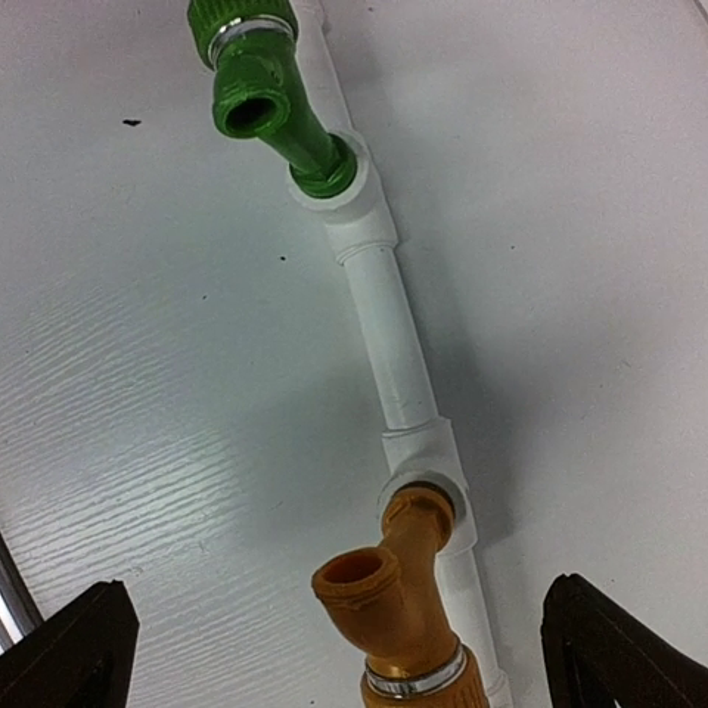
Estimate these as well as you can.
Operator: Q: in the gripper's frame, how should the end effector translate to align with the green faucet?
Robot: left 1.3 in, up 4.6 in
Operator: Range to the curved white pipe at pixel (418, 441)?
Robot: around 9.1 in
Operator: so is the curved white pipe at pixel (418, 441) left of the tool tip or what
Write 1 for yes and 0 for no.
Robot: 0
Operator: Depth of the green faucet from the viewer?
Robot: around 5.6 in
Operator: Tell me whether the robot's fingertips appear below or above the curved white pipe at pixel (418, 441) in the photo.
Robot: below
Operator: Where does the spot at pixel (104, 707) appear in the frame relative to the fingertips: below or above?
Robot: below
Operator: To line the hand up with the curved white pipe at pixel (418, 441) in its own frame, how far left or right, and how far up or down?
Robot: right 1.4 in, down 2.0 in
